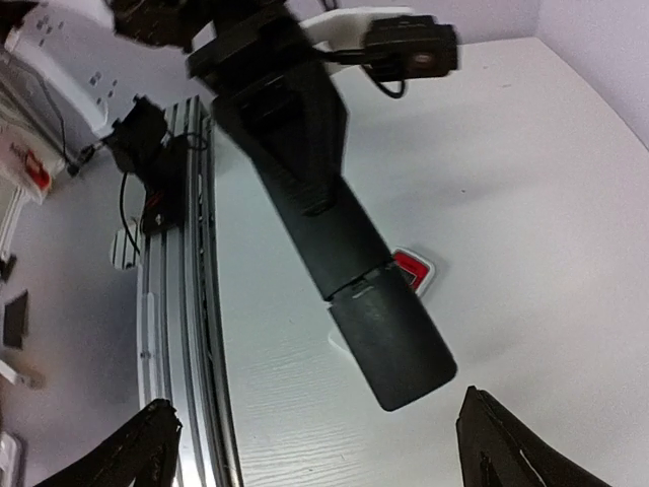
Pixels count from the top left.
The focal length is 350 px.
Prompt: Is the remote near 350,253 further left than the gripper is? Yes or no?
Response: no

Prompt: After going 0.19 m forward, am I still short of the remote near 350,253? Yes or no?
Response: no

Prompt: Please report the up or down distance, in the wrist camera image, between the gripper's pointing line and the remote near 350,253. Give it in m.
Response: 0.016 m up

